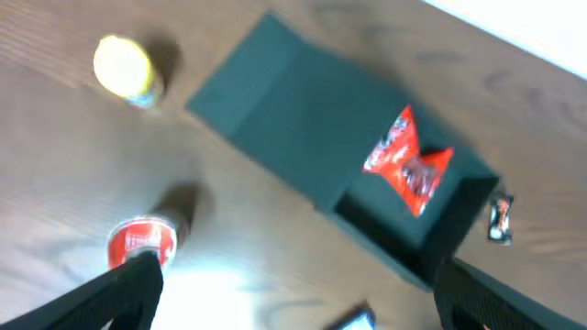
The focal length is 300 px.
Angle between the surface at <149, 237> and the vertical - 86°
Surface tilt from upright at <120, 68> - 71°
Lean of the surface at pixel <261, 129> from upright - 82°
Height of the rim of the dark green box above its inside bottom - 0.073 m
